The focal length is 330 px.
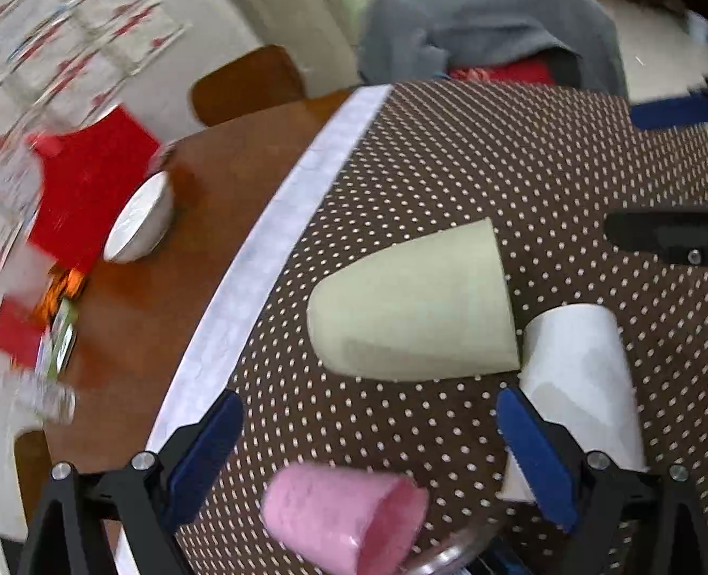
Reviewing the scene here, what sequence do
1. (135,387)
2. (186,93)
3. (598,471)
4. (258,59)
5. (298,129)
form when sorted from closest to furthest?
(598,471) → (135,387) → (298,129) → (258,59) → (186,93)

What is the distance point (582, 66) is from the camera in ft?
1.090

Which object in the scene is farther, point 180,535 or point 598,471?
point 180,535

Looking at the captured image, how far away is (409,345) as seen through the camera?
155 mm

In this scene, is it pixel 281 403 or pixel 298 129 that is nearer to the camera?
pixel 281 403

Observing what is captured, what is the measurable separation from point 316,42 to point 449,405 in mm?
2314

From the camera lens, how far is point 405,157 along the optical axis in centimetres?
30.1

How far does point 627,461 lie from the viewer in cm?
7.9

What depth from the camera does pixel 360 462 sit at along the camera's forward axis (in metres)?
0.189

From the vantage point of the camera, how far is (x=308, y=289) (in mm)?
273

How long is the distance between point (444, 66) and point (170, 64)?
0.948 m

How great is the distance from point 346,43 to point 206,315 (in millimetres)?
2153

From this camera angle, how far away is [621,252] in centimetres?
17.2

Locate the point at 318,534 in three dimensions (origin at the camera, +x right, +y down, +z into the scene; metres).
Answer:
(-0.018, 0.118, 0.125)

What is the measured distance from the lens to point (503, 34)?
0.401m

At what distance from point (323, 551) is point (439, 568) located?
59mm

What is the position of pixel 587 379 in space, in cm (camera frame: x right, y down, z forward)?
(9.5, 3.7, 10.6)

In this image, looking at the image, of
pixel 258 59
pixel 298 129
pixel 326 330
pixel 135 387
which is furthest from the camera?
pixel 258 59

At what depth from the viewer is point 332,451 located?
0.658ft

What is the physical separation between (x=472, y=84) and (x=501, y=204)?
0.202 metres

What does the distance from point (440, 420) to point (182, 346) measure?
0.889ft

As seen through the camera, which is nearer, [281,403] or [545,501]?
[545,501]

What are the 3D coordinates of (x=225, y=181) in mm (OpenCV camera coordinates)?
(-189, -156, 442)
